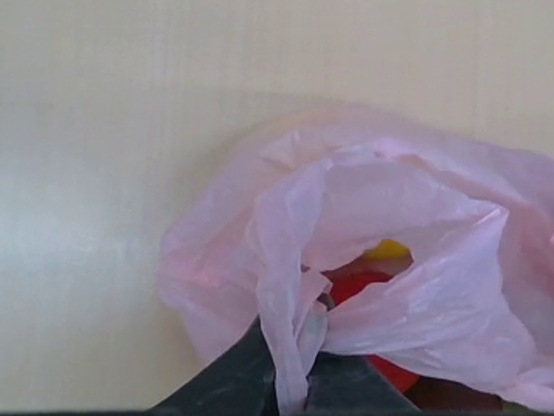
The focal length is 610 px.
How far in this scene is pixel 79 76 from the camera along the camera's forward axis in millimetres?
328

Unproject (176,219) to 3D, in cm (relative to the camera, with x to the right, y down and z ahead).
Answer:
(-5.3, 0.7, 33.0)

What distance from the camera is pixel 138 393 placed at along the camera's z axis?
310 millimetres

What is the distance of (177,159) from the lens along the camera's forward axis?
33.3 cm

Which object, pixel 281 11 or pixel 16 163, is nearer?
pixel 16 163

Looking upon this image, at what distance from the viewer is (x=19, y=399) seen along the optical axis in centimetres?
29.8

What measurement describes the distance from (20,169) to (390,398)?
0.277 m

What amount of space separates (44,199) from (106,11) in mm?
106

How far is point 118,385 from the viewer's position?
1.013 ft

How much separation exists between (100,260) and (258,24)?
0.160 m

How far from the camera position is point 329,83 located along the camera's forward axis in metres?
0.361

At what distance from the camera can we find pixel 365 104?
36.4 centimetres

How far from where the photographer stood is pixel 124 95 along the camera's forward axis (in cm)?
33.2

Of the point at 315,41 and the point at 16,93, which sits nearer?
the point at 16,93

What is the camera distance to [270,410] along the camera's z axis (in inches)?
3.03

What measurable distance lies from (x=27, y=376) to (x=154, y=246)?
8.7 centimetres

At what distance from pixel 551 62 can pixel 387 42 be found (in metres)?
0.121

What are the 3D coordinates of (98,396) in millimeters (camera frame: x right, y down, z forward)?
(-88, 94, 306)

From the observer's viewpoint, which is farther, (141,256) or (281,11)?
(281,11)

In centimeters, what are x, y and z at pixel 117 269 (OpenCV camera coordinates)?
(-8.1, 3.2, 31.7)

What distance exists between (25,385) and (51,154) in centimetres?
11.5
